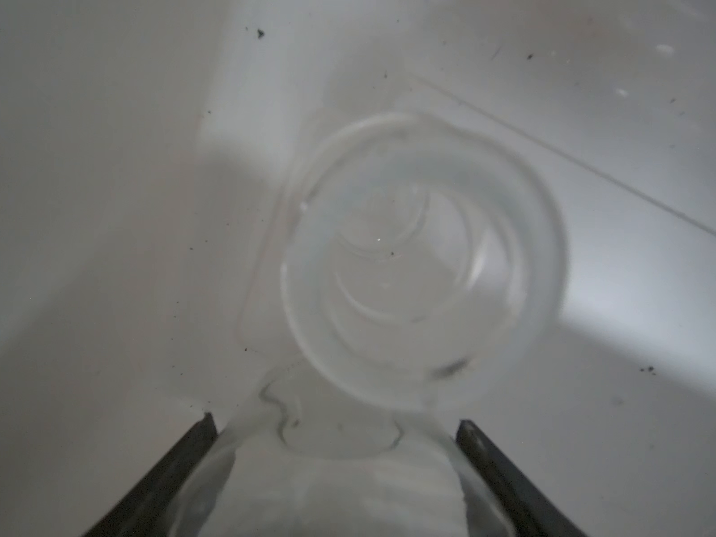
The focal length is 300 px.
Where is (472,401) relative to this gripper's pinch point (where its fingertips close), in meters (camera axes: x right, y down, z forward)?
(0.059, 0.005, 0.047)

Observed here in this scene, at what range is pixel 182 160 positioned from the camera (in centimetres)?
10.9

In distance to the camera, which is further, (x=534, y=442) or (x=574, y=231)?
(x=534, y=442)

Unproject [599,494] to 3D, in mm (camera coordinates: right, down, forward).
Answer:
(118, 104, 157)

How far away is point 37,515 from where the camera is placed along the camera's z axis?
0.170 meters

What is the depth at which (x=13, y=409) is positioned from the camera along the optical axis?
0.479 ft

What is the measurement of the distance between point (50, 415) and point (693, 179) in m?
0.298

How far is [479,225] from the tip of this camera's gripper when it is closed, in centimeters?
8.8

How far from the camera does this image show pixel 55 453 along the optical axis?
6.10 inches

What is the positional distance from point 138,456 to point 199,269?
11.3 centimetres

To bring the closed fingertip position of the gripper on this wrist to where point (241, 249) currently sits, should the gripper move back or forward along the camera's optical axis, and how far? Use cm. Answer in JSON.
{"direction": "forward", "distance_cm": 2.6}

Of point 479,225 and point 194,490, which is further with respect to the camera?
point 479,225

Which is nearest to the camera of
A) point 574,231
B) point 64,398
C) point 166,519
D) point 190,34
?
point 166,519

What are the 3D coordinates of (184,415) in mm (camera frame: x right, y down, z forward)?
(-88, 70, 147)

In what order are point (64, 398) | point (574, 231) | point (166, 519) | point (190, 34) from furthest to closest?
point (64, 398), point (574, 231), point (190, 34), point (166, 519)

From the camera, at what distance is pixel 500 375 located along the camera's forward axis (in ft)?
0.449

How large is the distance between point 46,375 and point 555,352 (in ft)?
0.786

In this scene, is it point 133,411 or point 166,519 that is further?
point 133,411

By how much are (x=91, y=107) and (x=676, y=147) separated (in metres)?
0.205

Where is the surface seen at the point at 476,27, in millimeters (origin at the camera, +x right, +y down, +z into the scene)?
(37, -72, 99)

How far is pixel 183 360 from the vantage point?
137 millimetres

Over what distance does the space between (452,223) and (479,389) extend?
2.82 inches

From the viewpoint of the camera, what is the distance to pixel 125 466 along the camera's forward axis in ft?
0.517

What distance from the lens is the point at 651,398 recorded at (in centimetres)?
14.0

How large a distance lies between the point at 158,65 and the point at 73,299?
0.103 meters

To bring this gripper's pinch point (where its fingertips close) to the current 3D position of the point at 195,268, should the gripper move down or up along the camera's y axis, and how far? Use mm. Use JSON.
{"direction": "up", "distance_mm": 51}

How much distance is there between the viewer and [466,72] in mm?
103
